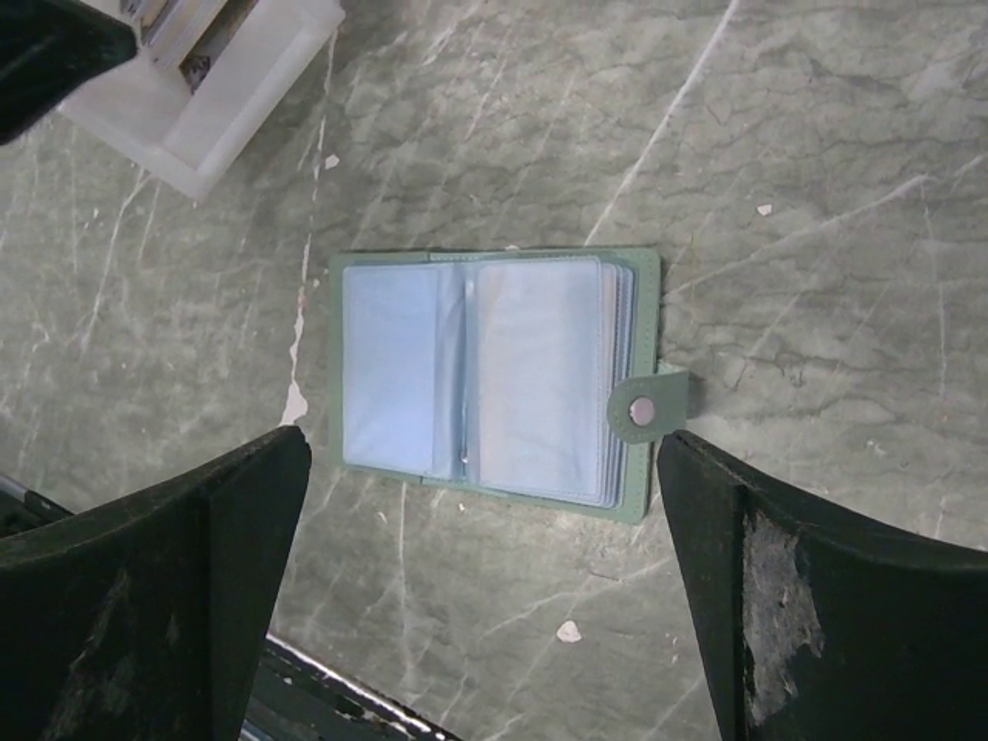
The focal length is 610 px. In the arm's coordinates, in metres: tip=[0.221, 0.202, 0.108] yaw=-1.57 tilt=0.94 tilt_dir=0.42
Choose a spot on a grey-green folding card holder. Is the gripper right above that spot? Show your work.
Grey-green folding card holder: at (653, 389)
Spot straight below the gripper: (614, 401)
Offset right in the image ≈ 0.021 m
Offset up in the image ≈ 0.007 m
Image right, in the arm's axes = (cos(yaw), sin(yaw)) = (cos(-1.57), sin(-1.57)) = (0.001, -1.000)
Image up, in the arm's axes = (-sin(yaw), cos(yaw)) = (1.000, 0.001)
Move = offset right × image right + offset up × image up = 0.021 × (0.001, -1.000) + 0.007 × (1.000, 0.001) = (0.007, -0.021) m
New position = tip + move = (0.221, 0.202) + (0.007, -0.021) = (0.228, 0.181) m
Length of the move = √(0.007² + (-0.021)²) = 0.022 m
Lined up (within 0.02 m)? 0.022 ≥ 0.02, so no
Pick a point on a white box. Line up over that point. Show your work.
White box: at (182, 135)
Spot straight below the gripper: (614, 401)
Offset right in the image ≈ -0.199 m
Offset up in the image ≈ 0.118 m
Image right, in the arm's axes = (cos(yaw), sin(yaw)) = (cos(-1.57), sin(-1.57)) = (0.001, -1.000)
Image up, in the arm's axes = (-sin(yaw), cos(yaw)) = (1.000, 0.001)
Move = offset right × image right + offset up × image up = -0.199 × (0.001, -1.000) + 0.118 × (1.000, 0.001) = (0.118, 0.199) m
New position = tip + move = (0.221, 0.202) + (0.118, 0.199) = (0.339, 0.401) m
Length of the move = √(0.118² + 0.199²) = 0.231 m
Lined up before the move (within 0.02 m)? 0.231 ≥ 0.02, so no
